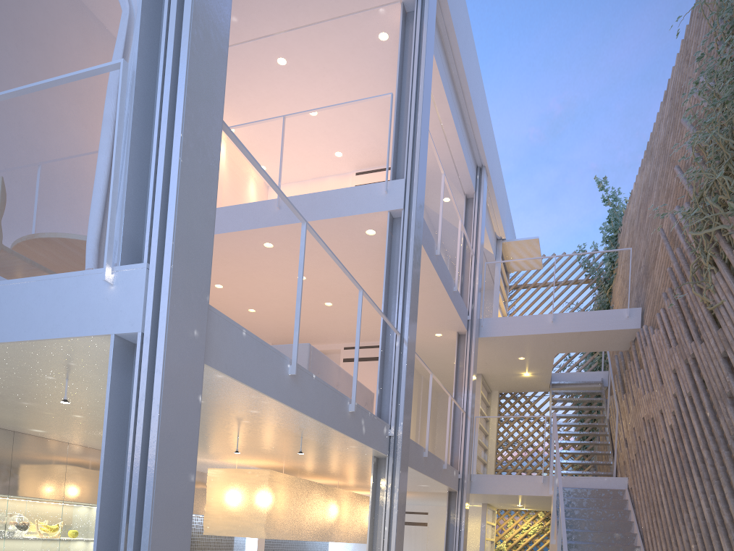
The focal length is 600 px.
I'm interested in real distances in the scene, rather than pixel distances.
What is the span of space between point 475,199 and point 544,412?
251cm

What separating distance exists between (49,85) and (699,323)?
285 cm

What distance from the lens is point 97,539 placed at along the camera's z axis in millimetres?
1266

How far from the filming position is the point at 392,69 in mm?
4503

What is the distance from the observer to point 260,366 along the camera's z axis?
6.32 ft

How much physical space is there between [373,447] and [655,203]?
328 cm

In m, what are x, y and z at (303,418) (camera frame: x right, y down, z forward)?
(-0.24, 0.51, 2.25)

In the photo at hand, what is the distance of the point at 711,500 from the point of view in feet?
8.09

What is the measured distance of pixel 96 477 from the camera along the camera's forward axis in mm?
3447

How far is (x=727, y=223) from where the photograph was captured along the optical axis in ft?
9.53

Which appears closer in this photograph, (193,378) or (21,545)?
(193,378)

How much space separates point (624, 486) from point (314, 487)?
2.39 metres

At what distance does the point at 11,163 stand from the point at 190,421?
2601 mm

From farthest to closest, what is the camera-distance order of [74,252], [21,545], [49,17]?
[49,17]
[21,545]
[74,252]

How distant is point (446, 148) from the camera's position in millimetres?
5148

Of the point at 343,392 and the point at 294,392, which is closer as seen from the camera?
the point at 294,392

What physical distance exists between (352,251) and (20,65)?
6.30 feet

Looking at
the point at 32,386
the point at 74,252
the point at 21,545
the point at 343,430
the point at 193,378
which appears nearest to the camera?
the point at 193,378

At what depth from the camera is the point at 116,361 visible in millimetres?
1453

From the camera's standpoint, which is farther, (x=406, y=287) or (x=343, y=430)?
(x=406, y=287)

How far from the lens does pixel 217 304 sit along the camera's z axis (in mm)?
4967

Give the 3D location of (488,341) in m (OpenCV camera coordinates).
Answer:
(1.04, 0.54, 5.32)

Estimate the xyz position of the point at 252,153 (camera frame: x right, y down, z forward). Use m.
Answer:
(-0.90, -0.88, 5.36)
